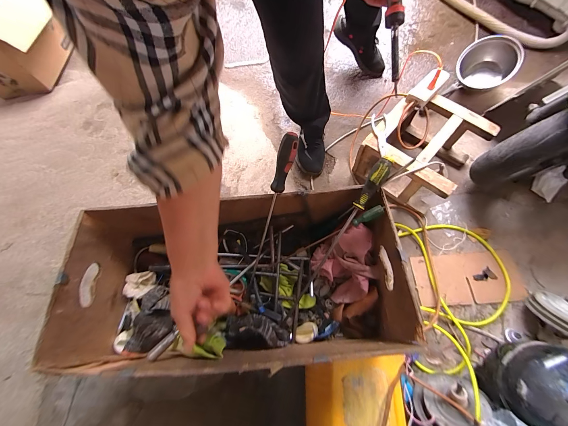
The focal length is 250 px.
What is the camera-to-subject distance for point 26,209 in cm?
71.2

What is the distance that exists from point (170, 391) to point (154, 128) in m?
0.556

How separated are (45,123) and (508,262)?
1588 millimetres

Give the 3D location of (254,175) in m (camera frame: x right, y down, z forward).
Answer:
(-0.101, -0.129, 0.846)

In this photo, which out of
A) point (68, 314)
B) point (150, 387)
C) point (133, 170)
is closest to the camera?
point (133, 170)

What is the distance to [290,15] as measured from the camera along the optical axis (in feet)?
1.478

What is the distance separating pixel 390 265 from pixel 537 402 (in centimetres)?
40.9

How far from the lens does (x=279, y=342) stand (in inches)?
18.72

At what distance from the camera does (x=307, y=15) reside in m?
0.466

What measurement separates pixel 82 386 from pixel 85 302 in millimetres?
253

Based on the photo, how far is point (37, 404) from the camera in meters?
0.541

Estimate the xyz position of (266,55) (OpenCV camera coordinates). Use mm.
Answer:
(-74, -648, 1015)

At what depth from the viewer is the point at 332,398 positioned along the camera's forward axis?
442 mm

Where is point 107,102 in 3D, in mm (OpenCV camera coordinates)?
(-674, -422, 943)

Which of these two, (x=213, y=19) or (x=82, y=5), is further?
(x=213, y=19)

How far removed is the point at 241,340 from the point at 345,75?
1.007 m

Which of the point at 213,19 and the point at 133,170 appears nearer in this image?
the point at 213,19

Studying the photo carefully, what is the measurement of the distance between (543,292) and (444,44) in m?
0.961

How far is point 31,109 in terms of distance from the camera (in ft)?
3.070

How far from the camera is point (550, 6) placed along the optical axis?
2.930 ft

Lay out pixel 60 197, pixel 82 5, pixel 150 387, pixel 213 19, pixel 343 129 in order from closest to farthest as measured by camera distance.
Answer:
1. pixel 82 5
2. pixel 213 19
3. pixel 150 387
4. pixel 60 197
5. pixel 343 129

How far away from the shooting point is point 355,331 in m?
0.522

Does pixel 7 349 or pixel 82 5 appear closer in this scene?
pixel 82 5
